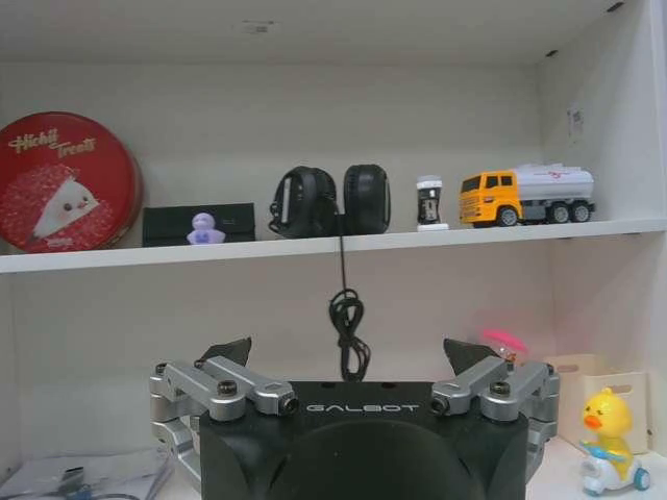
**Question:** How far away does the spot at pixel (472, 198) sit from the point where this was shot?
**Answer:** 61.1 cm

**Question:** Which one's further back, the spot at pixel (611, 85) or the duck toy seen at (610, 439)?
**Answer:** the spot at pixel (611, 85)

**Question:** What's the as-the-crow-flies distance from the spot at pixel (152, 277) to the duck toy seen at (610, 439)?
**Answer:** 70.8 cm

**Question:** What distance is the spot at pixel (603, 170) from the camera at?
**Answer:** 65.9 cm

**Question:** The spot at pixel (472, 247) from the spot at pixel (611, 85), distance?
**Answer:** 33.6 cm

